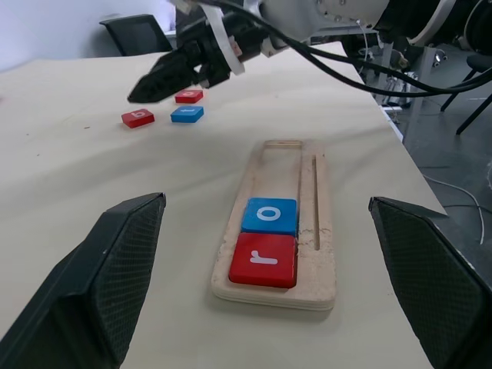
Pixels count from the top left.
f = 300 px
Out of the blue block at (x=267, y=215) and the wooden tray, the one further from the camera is the wooden tray.
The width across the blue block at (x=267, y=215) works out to 30 mm.
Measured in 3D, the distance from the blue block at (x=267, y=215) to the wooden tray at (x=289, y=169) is 66 mm.
